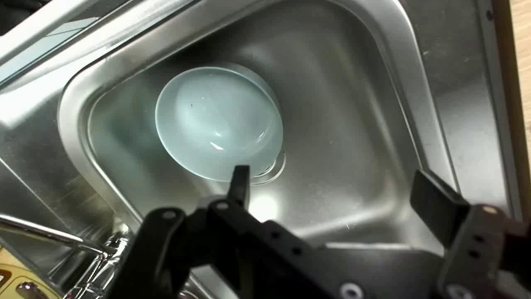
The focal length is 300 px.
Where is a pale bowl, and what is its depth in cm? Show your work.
Location: (215, 121)
Edges: (157, 132), (281, 119)
Apparent size = √((281 − 157)² + (132 − 119)²) = 125 px
Real size ≈ 18.1 cm
Depth = focal length × real size / apparent size = 300 × 18.1 / 125 = 43.4 cm
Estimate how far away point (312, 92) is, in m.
0.441
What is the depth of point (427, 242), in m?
0.438
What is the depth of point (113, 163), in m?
0.400
